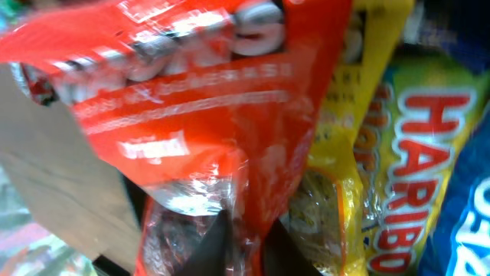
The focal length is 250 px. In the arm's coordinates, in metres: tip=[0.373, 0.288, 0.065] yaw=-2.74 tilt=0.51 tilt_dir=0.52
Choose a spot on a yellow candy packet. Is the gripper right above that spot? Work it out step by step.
Yellow candy packet: pixel (325, 206)
Spot straight below the gripper: (301, 144)
Error right in the image: about 0.026 m
Error up in the image: about -0.001 m
Image right, in the arm's axes = (cos(yaw), sin(yaw)) = (cos(-2.74), sin(-2.74)) = (-0.920, -0.391)
Image up, in the arm's axes = (-sin(yaw), cos(yaw)) = (0.391, -0.920)
Move = error right * image right + error up * image up = 0.026 * (-0.920, -0.391) + (-0.001) * (0.391, -0.920) = (-0.024, -0.009) m
Goal = tip + move = (0.373, 0.288) + (-0.024, -0.009) = (0.349, 0.279) m
Length of the move = sqrt((-0.024)^2 + (-0.009)^2) = 0.026 m
Lined up (within 0.02 m)? 0.026 >= 0.02, so no
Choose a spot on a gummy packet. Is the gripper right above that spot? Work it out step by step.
Gummy packet: pixel (429, 100)
Spot straight below the gripper: (301, 144)
Error right in the image: about 0.053 m
Error up in the image: about 0.043 m
Image right, in the arm's axes = (cos(yaw), sin(yaw)) = (cos(-2.74), sin(-2.74)) = (-0.920, -0.391)
Image up, in the arm's axes = (-sin(yaw), cos(yaw)) = (0.391, -0.920)
Move = error right * image right + error up * image up = 0.053 * (-0.920, -0.391) + 0.043 * (0.391, -0.920) = (-0.032, -0.060) m
Goal = tip + move = (0.373, 0.288) + (-0.032, -0.060) = (0.341, 0.228) m
Length of the move = sqrt((-0.032)^2 + (-0.060)^2) = 0.068 m
Lined up (within 0.02 m)? 0.068 >= 0.02, so no
